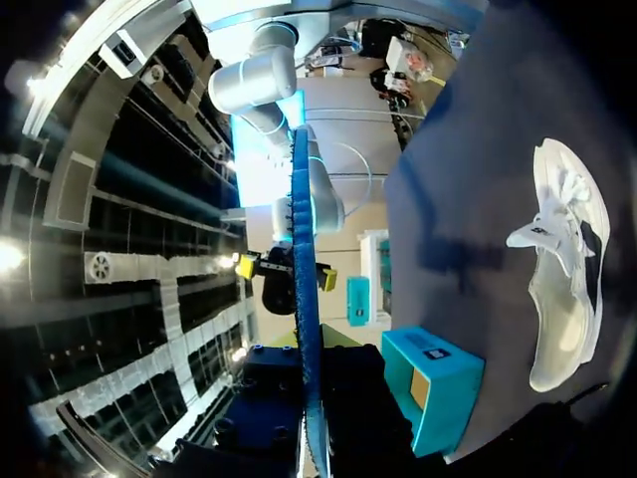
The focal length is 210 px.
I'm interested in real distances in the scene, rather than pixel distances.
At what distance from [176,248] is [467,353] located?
5.648 metres

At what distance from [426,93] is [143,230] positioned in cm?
533.5

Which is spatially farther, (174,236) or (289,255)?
(174,236)

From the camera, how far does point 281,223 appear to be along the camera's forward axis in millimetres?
479

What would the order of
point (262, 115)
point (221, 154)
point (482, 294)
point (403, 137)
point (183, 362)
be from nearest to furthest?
point (482, 294) < point (262, 115) < point (403, 137) < point (183, 362) < point (221, 154)

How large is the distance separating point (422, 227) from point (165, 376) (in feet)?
19.150

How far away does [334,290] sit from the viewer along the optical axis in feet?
7.439

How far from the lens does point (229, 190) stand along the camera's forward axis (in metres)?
6.446

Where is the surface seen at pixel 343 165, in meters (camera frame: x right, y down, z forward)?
(0.299, -0.851, 2.170)

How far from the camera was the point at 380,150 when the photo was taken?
2.194 m

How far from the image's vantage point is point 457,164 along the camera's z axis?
38.9 centimetres

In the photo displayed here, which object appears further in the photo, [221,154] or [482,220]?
[221,154]

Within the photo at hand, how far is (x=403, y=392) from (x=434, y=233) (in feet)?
1.932

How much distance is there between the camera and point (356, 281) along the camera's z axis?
172.9 cm

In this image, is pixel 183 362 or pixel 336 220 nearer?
pixel 336 220

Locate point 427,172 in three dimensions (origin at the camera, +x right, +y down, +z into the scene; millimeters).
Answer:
(333, -214, 543)

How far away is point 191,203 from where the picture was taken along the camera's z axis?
487.6 cm

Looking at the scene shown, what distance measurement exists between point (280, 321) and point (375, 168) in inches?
80.72

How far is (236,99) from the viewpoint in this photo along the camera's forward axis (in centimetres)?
33.5

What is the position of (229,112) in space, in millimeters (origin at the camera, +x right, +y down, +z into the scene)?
(-193, -293, 372)

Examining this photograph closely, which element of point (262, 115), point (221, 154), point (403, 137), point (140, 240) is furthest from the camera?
point (221, 154)

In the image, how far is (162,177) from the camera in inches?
149.11

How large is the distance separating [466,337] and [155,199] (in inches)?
209.63
